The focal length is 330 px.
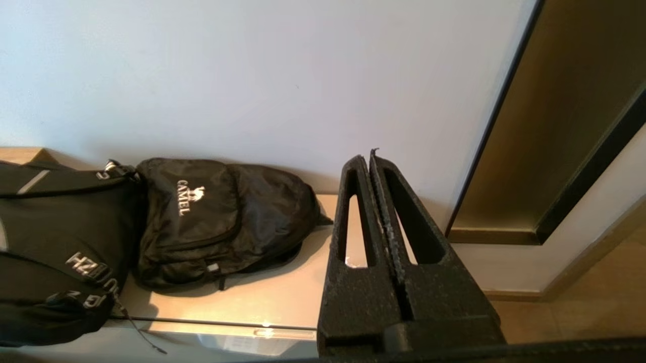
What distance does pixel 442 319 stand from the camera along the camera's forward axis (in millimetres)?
65

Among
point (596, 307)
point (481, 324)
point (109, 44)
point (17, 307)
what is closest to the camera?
point (481, 324)

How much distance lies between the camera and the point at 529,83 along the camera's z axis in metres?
0.63

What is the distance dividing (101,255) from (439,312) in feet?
2.39

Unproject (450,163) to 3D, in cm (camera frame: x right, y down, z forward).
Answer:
(31.6, -5.2, 80.8)

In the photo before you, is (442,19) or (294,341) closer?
(442,19)

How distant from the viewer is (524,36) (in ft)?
1.79

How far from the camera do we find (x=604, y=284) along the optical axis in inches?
65.31

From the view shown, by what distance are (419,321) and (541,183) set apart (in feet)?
3.31

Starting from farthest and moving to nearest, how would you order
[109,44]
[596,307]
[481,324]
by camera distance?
[596,307] > [109,44] > [481,324]

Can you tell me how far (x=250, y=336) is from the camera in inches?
26.40

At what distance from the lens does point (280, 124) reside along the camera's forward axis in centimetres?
73.7

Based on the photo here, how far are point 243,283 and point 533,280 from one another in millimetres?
1363

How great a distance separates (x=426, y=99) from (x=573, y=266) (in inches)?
45.85

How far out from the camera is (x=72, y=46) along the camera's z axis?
623mm

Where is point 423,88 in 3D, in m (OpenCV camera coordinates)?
(0.198, -0.191, 0.647)

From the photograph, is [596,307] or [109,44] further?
[596,307]

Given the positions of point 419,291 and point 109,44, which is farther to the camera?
point 109,44

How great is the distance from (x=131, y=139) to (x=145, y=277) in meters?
0.34

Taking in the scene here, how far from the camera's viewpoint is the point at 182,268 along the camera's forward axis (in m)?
0.69

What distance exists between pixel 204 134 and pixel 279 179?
21.1 cm

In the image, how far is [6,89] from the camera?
2.359 ft

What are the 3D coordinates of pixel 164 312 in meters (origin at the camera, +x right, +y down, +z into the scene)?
(-0.347, 0.279, 0.701)
